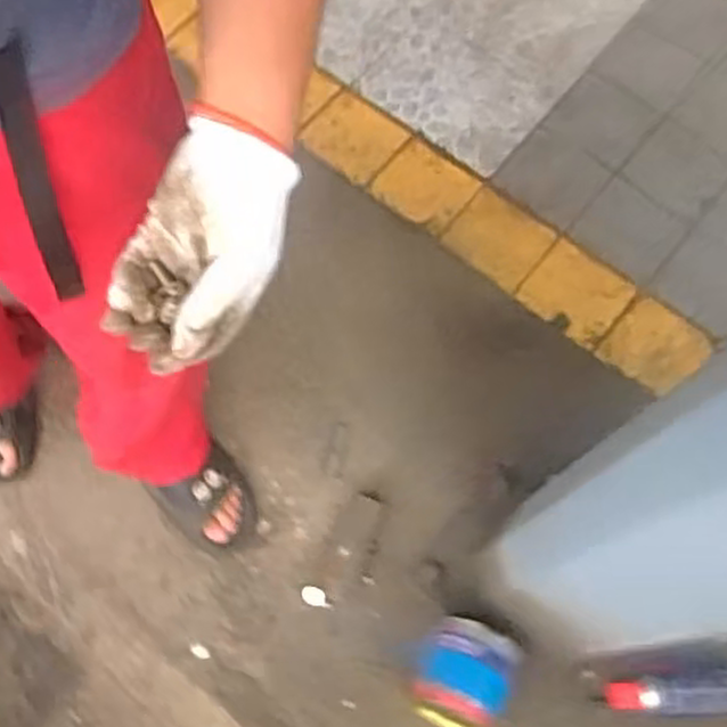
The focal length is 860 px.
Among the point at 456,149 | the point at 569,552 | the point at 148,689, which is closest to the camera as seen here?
the point at 569,552

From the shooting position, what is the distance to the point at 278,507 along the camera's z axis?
122.0 centimetres

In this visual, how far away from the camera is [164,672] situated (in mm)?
1136

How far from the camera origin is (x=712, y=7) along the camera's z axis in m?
1.740

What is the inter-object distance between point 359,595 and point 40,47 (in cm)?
86.0

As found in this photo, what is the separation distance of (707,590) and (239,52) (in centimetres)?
61.5

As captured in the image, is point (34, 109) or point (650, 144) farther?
point (650, 144)

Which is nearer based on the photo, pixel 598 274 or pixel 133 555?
pixel 133 555

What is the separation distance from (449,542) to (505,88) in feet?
2.757

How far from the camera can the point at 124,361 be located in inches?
31.57

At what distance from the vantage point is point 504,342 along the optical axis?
54.77 inches

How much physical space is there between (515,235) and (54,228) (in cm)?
99.4

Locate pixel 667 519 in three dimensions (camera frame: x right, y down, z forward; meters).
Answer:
(0.276, 0.145, 0.833)

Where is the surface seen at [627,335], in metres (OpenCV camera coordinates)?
(0.399, -0.040, 1.398)

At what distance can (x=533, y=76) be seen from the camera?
1.621 metres

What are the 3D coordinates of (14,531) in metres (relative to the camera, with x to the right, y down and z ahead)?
(-0.505, 0.243, 1.182)

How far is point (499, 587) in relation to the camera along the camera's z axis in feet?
3.898

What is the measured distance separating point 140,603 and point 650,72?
1.296m

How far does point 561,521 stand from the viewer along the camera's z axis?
3.026 feet

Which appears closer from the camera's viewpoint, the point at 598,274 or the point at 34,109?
the point at 34,109

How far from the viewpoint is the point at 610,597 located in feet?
2.868

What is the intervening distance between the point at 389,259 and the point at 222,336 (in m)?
0.891

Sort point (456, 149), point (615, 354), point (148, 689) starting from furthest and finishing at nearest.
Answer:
point (456, 149), point (615, 354), point (148, 689)
